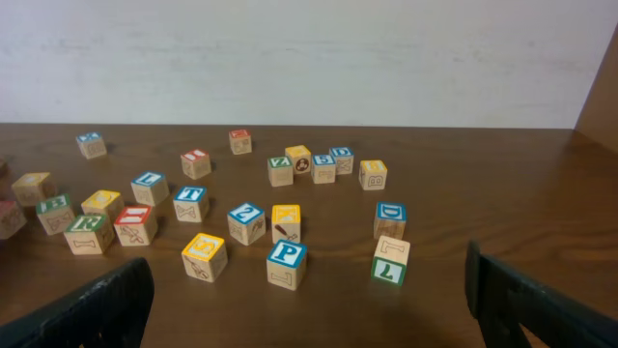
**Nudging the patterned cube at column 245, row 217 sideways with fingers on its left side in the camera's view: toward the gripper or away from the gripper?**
toward the gripper

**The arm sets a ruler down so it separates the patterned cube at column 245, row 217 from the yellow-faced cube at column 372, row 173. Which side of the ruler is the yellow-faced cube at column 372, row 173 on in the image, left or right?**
right

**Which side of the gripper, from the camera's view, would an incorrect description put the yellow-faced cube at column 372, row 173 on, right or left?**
left

